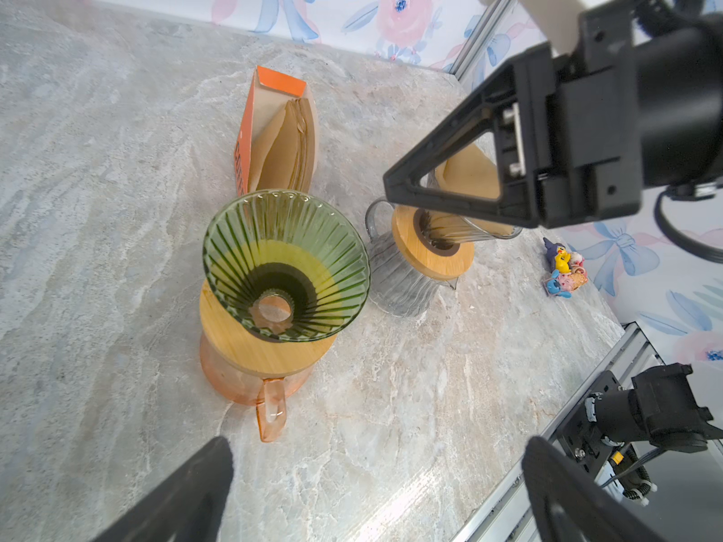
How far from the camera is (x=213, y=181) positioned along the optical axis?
0.372 meters

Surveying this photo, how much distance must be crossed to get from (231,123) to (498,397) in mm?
497

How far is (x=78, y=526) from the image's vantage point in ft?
0.698

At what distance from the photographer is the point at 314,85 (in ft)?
1.748

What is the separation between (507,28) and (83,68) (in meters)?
0.830

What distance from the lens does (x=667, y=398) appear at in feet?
1.121

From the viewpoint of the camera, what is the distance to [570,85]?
106 millimetres

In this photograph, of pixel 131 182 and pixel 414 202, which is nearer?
pixel 414 202

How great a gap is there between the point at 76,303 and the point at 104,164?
14.4cm

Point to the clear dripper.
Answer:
(445, 229)

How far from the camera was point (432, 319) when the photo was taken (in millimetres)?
409

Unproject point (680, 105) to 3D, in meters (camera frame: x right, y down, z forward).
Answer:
(0.119, -0.058, 0.107)

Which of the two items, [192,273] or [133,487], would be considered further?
[192,273]

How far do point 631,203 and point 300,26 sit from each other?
2.179ft

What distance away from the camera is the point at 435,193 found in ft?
0.547

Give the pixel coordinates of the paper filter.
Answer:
[468,176]

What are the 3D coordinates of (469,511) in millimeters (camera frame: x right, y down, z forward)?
(117, 242, 314)

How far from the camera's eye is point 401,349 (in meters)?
0.369

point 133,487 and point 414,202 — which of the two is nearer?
point 414,202
